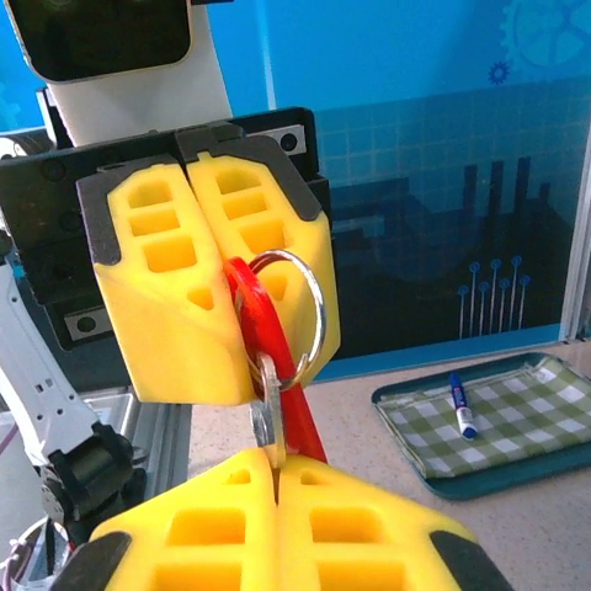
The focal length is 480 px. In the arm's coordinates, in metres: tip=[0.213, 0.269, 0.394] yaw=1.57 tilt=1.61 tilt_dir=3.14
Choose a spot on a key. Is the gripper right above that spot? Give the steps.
Key: at (266, 420)
Spot straight below the gripper: (278, 479)
Gap right in the picture ~ -0.001 m
Gap up in the picture ~ 0.001 m
Picture right, in the arm's axes = (cos(yaw), sin(yaw)) = (cos(1.57), sin(1.57)) = (0.001, 1.000)
Picture up, in the arm's axes = (-sin(yaw), cos(yaw)) = (-1.000, 0.001)
Move = gap right * picture right + gap up * picture up = -0.001 * (0.001, 1.000) + 0.001 * (-1.000, 0.001) = (-0.001, -0.001) m
Goal = tip + move = (0.213, 0.269) + (-0.001, -0.001) = (0.212, 0.268) m
Distance to move = sqrt((-0.001)**2 + (-0.001)**2) = 0.001 m
Lined up (within 0.02 m)? 0.001 < 0.02, so yes
